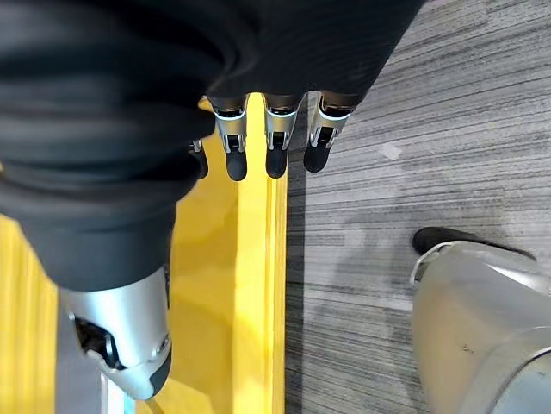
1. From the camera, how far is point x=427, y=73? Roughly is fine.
That's 53 cm.
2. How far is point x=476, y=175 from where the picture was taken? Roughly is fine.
Roughly 49 cm from the viewpoint.
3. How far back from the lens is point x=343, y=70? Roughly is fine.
8 cm, roughly.
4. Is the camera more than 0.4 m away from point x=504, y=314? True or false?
False
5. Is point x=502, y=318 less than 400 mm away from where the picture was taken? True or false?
True
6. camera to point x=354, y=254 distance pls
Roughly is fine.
59 cm, roughly.
